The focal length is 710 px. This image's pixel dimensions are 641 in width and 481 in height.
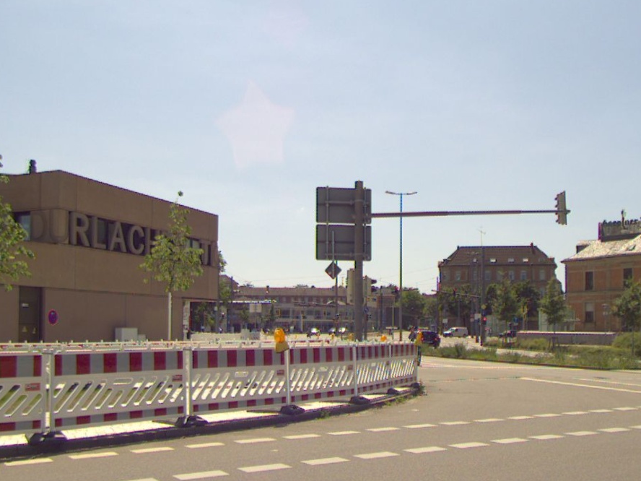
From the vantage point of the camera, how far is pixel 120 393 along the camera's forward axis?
48.0 ft

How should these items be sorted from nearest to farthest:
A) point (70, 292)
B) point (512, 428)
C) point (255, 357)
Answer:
point (512, 428) → point (255, 357) → point (70, 292)

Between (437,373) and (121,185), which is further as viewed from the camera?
(121,185)

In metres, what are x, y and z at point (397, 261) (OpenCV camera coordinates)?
(6.15, 1.69, 57.89)

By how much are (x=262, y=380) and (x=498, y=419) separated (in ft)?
27.5

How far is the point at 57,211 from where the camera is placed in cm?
2884

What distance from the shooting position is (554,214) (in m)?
26.7

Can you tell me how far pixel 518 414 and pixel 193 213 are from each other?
29.7m

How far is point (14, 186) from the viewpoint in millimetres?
29540

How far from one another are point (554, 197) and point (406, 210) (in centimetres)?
612

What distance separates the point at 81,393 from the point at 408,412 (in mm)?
7226

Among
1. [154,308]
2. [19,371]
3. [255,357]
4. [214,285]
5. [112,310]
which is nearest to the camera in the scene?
[19,371]

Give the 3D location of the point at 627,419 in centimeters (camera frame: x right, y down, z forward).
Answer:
(454, 255, 1057)

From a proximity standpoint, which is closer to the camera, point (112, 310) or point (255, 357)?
point (255, 357)

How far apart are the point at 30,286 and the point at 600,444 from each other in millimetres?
24345

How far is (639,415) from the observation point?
36.0ft

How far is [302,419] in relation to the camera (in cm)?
1067

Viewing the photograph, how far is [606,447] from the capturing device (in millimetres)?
8114

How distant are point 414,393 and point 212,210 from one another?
89.7ft

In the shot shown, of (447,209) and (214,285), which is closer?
(447,209)

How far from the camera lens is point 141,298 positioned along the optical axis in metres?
33.8

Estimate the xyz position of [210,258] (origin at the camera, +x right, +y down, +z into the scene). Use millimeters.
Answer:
(-6251, 975, 40006)

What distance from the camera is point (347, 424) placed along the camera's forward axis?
989cm
